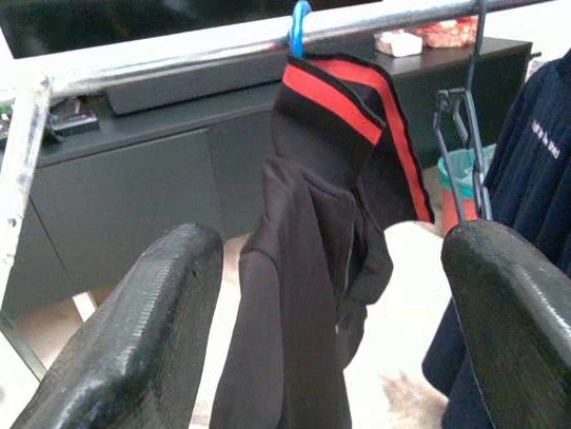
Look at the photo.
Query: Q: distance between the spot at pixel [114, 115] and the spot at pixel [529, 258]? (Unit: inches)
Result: 42.7 in
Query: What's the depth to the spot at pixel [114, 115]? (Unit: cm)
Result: 103.0 cm
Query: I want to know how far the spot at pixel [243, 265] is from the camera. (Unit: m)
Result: 0.263 m
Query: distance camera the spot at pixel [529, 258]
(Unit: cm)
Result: 7.4 cm
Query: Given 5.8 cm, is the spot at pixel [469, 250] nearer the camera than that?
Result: no
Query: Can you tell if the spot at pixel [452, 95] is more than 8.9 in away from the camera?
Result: yes
